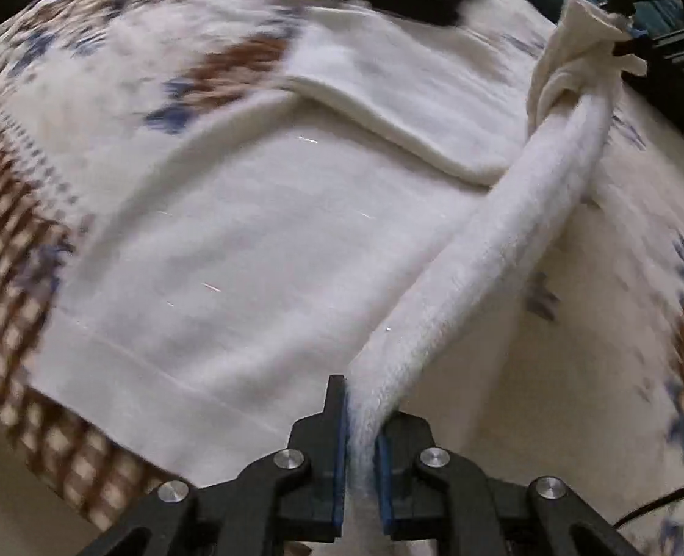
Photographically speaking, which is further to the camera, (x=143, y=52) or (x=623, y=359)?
(x=143, y=52)

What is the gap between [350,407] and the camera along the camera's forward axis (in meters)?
0.10

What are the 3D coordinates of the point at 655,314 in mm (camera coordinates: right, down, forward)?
(287, 32, 253)

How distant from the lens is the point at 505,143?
30.4 cm

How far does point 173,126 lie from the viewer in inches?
10.68

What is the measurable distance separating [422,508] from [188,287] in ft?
0.64

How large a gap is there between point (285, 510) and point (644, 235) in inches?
15.75

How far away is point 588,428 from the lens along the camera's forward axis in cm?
21.5

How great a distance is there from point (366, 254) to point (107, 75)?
0.33 metres

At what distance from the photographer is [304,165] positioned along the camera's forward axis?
0.27 meters

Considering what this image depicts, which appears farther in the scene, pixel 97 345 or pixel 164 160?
pixel 164 160

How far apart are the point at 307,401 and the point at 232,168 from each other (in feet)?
0.57

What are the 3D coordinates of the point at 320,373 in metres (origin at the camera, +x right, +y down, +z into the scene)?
(-0.012, 0.055, 0.209)

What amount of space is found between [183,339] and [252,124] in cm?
17.9

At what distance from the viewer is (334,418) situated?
97 mm

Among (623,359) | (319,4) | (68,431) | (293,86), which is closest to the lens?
(68,431)

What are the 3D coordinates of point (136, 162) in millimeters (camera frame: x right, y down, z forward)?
(-163, -91, 254)

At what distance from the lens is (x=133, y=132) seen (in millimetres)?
266

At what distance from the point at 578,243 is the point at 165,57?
17.23 inches

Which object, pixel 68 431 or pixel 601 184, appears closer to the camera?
pixel 68 431

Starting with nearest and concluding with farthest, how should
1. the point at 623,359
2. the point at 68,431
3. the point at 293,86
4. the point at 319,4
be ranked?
the point at 68,431, the point at 623,359, the point at 293,86, the point at 319,4

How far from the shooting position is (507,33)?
403 millimetres

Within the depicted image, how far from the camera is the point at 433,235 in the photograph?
252mm
